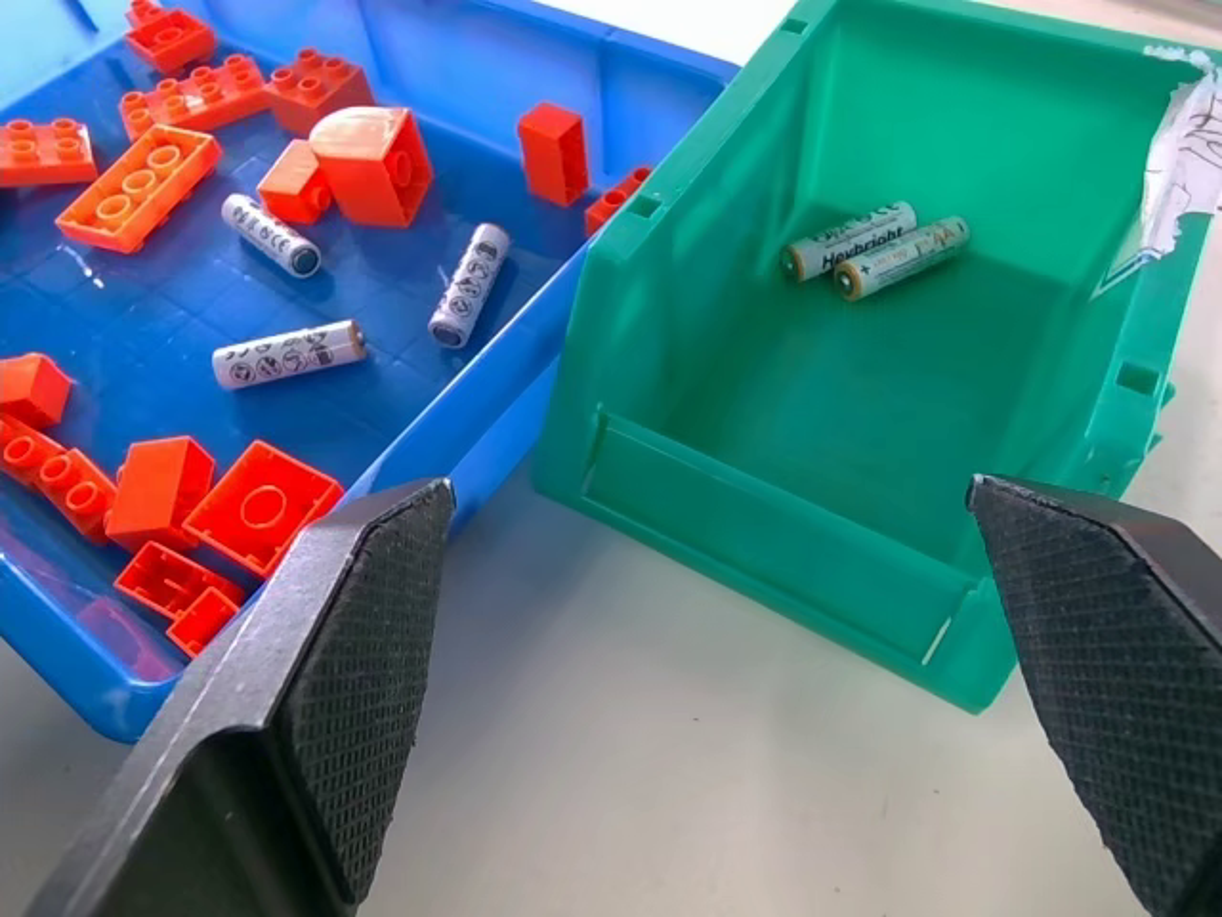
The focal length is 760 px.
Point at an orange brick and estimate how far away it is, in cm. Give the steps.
Position in the image: (128, 201)
Opposite edges: (87, 243), (198, 133)
Apparent size = √((198 − 87)² + (243 − 133)²) = 156 px
Actual size ≈ 6.4 cm
Depth = focal length × actual size / apparent size = 760 × 6.4 / 156 = 31.2 cm
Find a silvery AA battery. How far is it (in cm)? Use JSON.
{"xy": [464, 297], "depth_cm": 25.5}
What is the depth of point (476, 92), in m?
0.30
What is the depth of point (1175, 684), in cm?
6.4
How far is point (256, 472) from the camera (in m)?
0.21
